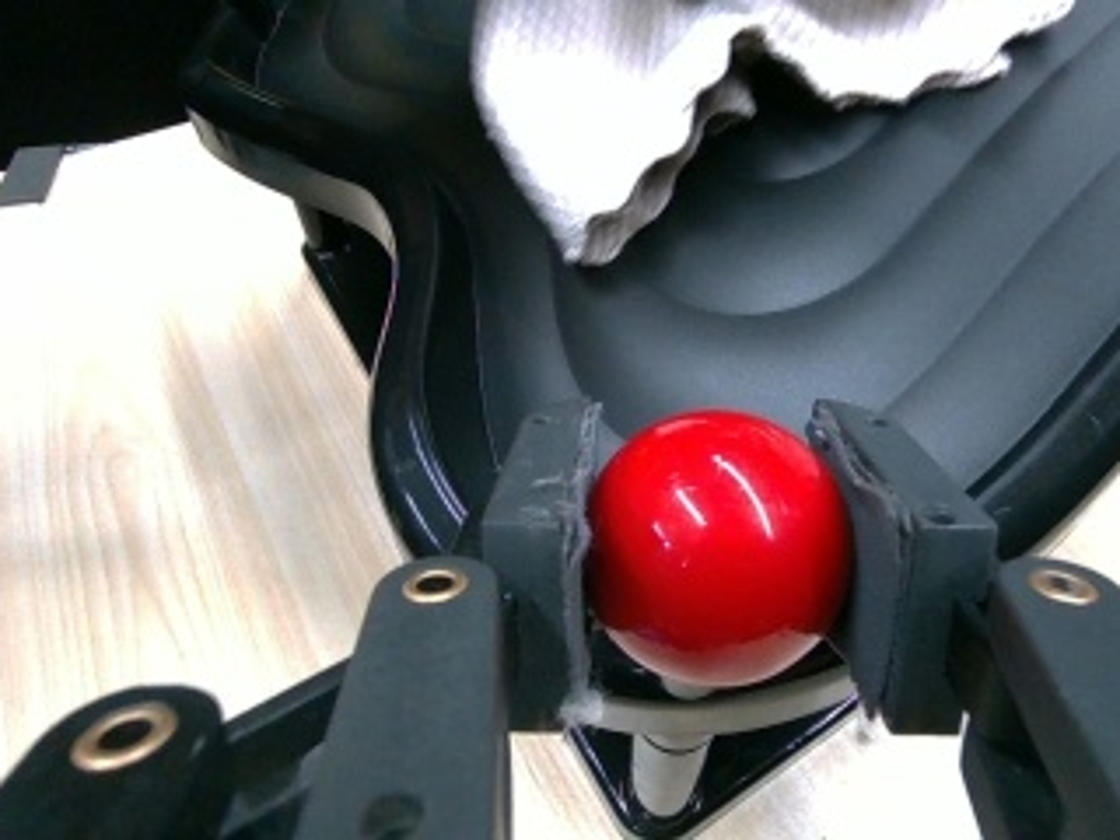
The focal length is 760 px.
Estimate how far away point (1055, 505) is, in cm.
10.7
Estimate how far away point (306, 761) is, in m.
0.063
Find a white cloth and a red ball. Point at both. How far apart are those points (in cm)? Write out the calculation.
White cloth: pixel (603, 75), depth ≈ 16.6 cm
Red ball: pixel (722, 540), depth ≈ 8.1 cm
Offset across the image ≈ 9.0 cm
Depth offset = 16.6 − 8.1 = 8.5 cm
Straight-line distance = √(offset across the image² + depth offset²) = √(9.0² + 8.5²) = 12.4 cm
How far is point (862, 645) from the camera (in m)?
0.082
